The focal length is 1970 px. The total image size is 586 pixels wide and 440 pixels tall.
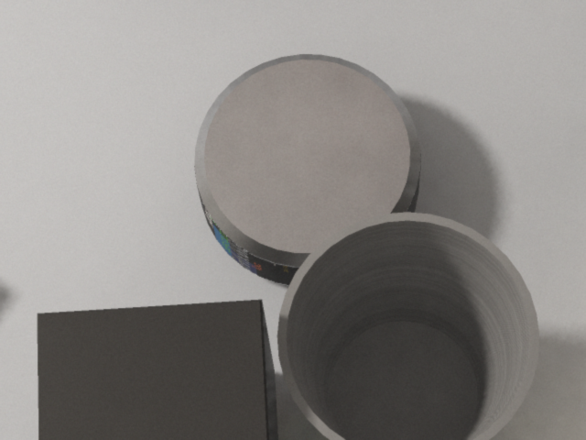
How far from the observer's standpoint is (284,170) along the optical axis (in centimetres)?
73.2

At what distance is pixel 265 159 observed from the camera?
2.407 feet

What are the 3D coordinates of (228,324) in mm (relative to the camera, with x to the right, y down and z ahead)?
(-21, 34, 647)

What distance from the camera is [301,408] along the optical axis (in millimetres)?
652

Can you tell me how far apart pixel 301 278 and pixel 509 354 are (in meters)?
0.080

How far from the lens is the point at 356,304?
72.0 cm

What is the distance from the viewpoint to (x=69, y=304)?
755mm

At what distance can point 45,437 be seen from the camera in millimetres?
637

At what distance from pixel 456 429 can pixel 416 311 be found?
0.046 metres

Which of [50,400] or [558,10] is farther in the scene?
[558,10]

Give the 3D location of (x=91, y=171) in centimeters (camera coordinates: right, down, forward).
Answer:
(-7.9, -1.9, 77.2)

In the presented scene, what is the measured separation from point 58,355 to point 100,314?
0.75 inches

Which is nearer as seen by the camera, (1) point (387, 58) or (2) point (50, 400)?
(2) point (50, 400)

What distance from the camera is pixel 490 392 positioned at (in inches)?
28.00

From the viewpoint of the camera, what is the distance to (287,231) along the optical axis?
725mm

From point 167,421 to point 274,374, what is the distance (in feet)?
0.335
